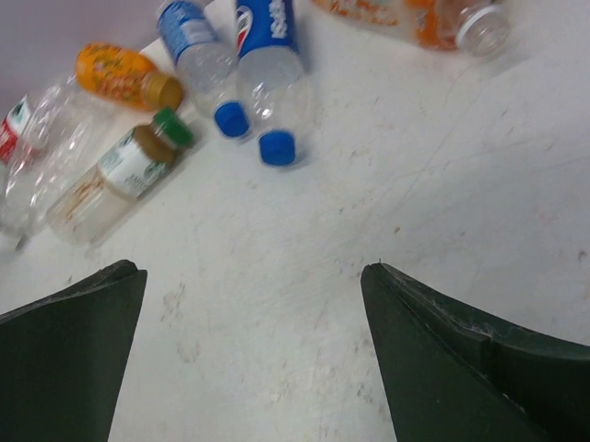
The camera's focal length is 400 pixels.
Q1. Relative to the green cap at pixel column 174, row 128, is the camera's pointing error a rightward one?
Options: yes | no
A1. yes

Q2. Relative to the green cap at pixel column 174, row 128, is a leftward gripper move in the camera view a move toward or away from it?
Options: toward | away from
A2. toward

